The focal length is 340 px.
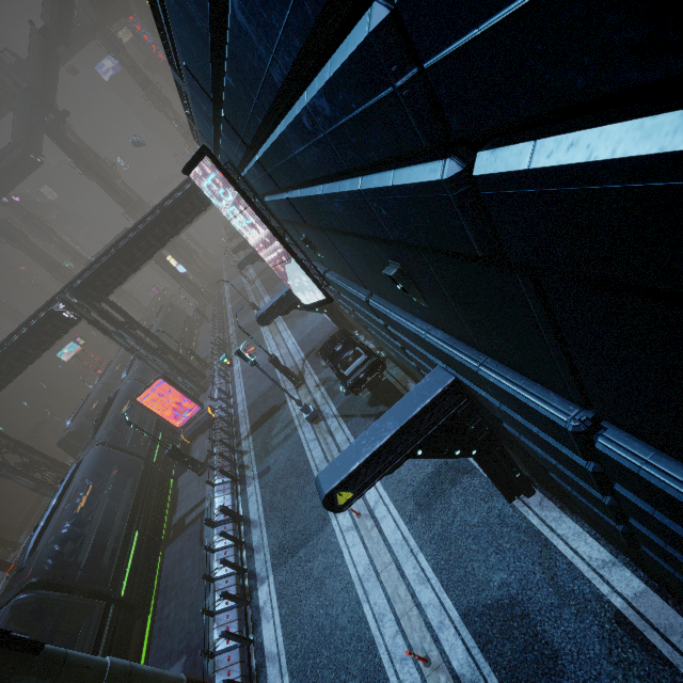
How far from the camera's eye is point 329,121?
3092 mm

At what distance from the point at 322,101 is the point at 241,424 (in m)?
20.5

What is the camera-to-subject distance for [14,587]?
23.1 m

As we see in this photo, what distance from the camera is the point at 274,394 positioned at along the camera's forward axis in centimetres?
2120

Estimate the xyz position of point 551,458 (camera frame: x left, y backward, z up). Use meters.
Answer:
(-3.38, -5.50, -1.88)

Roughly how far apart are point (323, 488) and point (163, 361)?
2427cm

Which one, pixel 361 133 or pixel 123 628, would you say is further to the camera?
pixel 123 628

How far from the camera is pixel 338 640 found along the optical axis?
9359 millimetres

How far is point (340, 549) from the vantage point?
11219 millimetres

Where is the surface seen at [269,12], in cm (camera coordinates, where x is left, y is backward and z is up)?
(54, -258, 249)

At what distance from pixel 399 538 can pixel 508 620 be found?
11.0ft

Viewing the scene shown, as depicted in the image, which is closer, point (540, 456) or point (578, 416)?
point (578, 416)

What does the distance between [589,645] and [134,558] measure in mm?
17326

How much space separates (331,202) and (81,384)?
71.1 meters

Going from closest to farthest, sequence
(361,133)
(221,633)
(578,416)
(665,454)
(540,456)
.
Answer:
1. (361,133)
2. (665,454)
3. (578,416)
4. (540,456)
5. (221,633)

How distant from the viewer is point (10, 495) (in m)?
37.7

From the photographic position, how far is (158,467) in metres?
21.4

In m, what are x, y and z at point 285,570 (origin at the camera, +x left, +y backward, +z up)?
(1.96, -11.95, -8.01)

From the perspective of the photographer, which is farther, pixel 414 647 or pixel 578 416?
pixel 414 647

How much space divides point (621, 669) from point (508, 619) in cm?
196

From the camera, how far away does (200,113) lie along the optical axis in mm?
8688

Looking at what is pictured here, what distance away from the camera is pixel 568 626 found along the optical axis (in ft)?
22.8

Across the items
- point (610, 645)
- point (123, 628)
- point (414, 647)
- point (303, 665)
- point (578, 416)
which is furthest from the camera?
point (123, 628)
